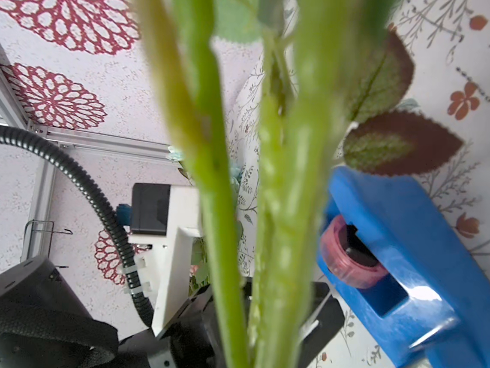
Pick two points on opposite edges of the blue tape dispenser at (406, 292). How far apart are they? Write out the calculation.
Real span ≈ 5.9 cm
Endpoints: (363, 323), (467, 251)
Apparent span = √((467 - 363)² + (323 - 251)²) = 126 px
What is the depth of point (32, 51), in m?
0.471
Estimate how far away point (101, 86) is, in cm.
55.4
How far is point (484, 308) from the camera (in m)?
0.119
